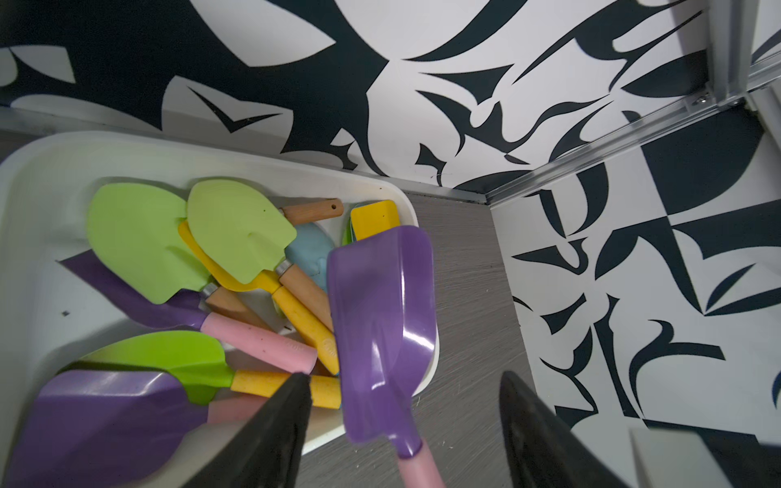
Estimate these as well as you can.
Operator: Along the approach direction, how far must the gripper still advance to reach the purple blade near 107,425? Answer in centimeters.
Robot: about 5.4 cm
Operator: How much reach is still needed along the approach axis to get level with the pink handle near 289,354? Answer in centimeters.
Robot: about 11.0 cm
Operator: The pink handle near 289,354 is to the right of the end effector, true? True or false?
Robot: false
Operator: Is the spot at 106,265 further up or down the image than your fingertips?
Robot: up
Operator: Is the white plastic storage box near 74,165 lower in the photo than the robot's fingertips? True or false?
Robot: false
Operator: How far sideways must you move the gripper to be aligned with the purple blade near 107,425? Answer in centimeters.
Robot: left by 20.8 cm
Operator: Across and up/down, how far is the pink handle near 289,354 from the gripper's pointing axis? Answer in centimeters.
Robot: left by 9.8 cm, down by 11.2 cm
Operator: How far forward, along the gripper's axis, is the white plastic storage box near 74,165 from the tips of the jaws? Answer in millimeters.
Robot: about 134 mm
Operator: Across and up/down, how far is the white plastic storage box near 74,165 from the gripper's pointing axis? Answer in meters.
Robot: left by 0.233 m, up by 0.041 m
